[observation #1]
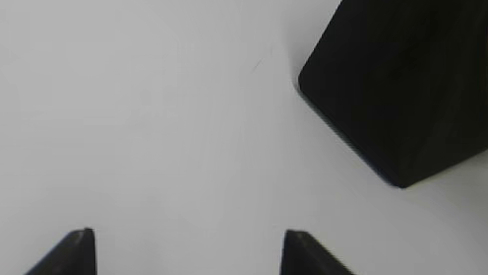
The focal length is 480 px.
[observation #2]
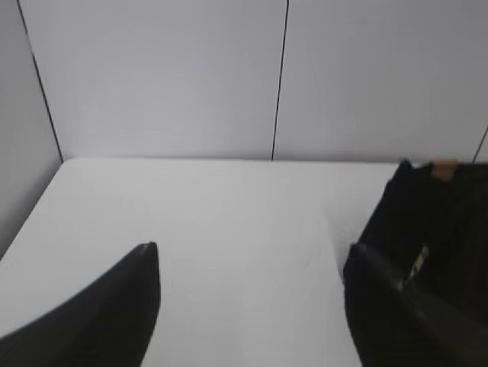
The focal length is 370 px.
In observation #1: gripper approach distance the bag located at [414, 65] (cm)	27.3
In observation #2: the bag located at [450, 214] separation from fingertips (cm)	29.1
